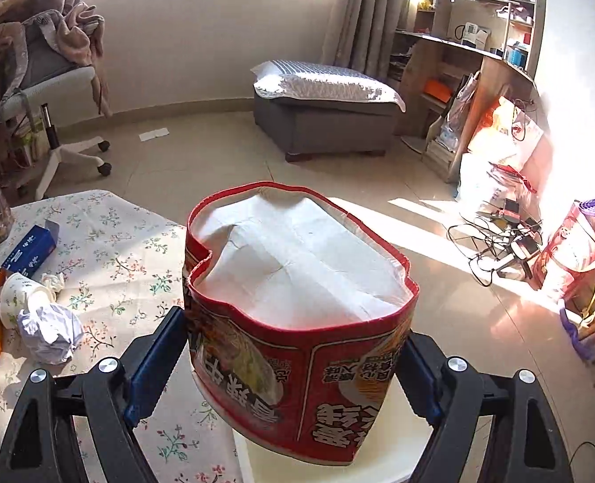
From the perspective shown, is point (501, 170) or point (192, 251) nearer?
point (192, 251)

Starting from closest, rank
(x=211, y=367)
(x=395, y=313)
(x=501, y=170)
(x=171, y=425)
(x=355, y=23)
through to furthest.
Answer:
(x=395, y=313)
(x=211, y=367)
(x=171, y=425)
(x=501, y=170)
(x=355, y=23)

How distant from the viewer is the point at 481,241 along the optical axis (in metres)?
0.897

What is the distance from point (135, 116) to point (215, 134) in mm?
668

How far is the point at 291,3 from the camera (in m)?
1.199

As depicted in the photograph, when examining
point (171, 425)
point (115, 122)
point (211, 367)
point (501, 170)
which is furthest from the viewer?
point (115, 122)

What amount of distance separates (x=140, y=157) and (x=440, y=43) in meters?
1.649

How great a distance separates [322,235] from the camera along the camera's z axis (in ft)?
0.315

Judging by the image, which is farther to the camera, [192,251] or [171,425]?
[171,425]

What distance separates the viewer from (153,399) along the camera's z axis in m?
0.068

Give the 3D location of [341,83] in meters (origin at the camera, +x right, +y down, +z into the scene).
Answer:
(0.181, -0.626, 0.948)

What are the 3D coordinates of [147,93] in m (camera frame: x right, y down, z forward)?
(-0.940, -0.946, 1.364)

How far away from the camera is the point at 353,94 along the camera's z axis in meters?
0.979

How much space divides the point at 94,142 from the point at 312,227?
1509 mm

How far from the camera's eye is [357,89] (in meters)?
0.971

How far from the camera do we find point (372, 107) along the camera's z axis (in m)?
1.037

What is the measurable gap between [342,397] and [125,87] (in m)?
1.923

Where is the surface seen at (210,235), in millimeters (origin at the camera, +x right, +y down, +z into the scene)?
(-31, -2, 93)

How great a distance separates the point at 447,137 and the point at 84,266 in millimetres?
1463

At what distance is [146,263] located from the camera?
333 mm

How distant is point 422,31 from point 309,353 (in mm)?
2136

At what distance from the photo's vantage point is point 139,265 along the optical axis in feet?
1.080

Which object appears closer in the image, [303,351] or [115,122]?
[303,351]
